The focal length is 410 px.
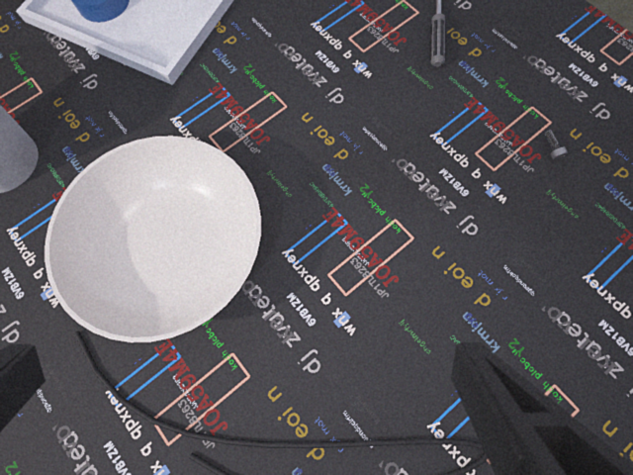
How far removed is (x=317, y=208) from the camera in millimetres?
327

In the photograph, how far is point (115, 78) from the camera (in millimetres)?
373

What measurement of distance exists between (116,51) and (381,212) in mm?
277

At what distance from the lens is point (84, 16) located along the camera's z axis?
38.8 cm

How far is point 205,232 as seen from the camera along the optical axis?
12.58 inches

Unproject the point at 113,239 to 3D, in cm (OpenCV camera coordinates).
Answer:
(-15.7, 0.2, 31.7)

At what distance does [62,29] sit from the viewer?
1.239ft

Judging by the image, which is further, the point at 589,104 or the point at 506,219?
the point at 589,104

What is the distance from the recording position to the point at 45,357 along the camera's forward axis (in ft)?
0.976

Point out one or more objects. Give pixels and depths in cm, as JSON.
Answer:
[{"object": "screwdriver", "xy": [438, 38], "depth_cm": 36.0}, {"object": "bowl", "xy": [152, 238], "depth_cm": 31.9}, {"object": "bolt", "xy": [555, 146], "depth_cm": 32.8}]

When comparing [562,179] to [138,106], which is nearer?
[562,179]

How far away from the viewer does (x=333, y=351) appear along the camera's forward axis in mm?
292

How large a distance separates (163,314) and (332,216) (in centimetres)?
14.5

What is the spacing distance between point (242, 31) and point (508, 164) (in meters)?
0.268

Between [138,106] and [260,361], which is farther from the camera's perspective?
[138,106]

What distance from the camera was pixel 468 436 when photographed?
272mm

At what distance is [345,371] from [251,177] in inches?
6.64

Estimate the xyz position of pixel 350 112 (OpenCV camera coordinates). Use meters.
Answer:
(0.029, -0.108, 0.354)
